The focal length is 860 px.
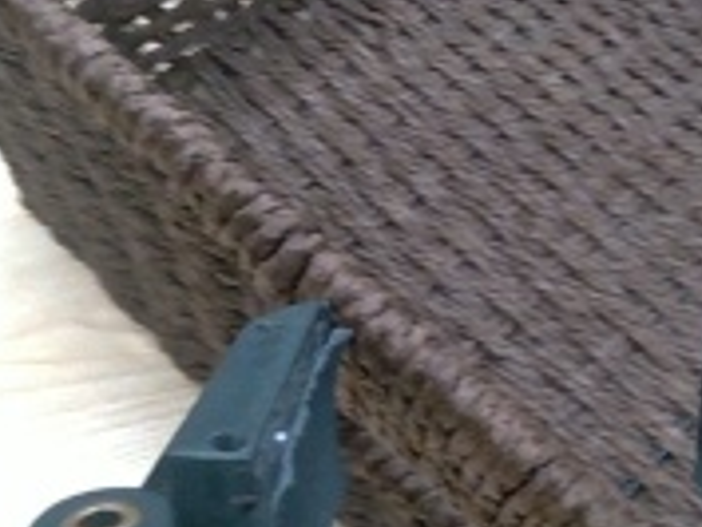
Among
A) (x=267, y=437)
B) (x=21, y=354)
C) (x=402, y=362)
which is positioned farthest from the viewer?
(x=21, y=354)

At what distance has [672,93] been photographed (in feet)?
0.907

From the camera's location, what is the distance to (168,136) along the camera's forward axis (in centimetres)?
12.4

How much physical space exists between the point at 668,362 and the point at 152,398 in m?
0.136

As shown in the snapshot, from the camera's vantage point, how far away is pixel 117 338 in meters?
0.239

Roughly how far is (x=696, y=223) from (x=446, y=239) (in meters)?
0.075

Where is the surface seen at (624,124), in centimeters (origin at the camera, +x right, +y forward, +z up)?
(8.7, 26.9, 4.4)

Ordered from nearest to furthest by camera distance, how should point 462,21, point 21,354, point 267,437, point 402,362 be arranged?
point 267,437 < point 402,362 < point 21,354 < point 462,21

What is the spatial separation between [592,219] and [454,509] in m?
0.138

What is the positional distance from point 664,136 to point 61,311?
18.7cm

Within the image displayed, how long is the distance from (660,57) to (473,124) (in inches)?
2.82

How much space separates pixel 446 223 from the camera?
9.77 inches

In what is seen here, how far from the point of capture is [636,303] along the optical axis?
23.2 cm

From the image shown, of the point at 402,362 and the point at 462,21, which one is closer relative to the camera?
the point at 402,362

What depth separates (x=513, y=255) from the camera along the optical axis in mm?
241

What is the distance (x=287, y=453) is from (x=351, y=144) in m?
0.195

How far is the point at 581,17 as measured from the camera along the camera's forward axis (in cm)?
29.6

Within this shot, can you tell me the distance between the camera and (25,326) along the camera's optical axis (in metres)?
0.242

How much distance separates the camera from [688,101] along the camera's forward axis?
274 millimetres

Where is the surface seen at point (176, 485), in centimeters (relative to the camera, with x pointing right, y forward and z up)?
(-1.4, 7.3, -1.9)

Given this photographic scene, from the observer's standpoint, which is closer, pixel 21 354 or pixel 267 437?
pixel 267 437

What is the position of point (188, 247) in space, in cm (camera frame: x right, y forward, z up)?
(-2.9, 16.0, 0.3)
